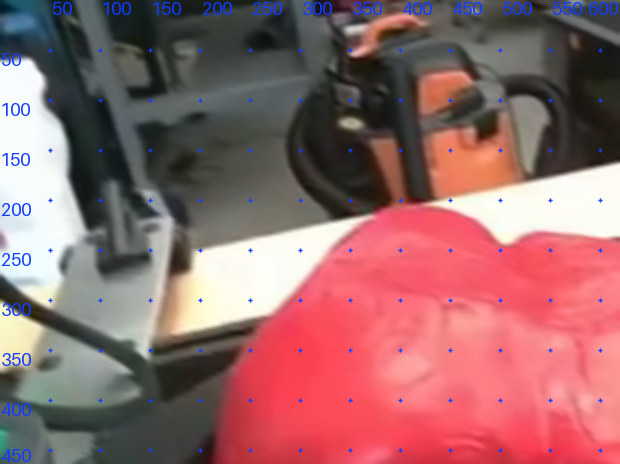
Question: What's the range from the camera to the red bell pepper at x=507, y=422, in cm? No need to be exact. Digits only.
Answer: 7

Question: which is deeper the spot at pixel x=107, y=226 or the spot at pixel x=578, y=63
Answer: spot at pixel x=578, y=63

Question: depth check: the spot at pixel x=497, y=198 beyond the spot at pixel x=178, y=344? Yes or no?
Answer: yes

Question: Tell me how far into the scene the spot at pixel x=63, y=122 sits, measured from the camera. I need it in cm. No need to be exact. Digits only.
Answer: 232

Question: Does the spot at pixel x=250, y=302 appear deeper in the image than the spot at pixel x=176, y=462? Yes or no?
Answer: yes

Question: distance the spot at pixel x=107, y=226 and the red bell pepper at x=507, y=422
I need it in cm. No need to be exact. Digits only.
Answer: 39

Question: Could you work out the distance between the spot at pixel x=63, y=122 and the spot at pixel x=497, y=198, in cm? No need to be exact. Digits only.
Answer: 205

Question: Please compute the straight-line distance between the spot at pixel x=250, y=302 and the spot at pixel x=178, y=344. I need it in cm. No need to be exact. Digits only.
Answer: 4

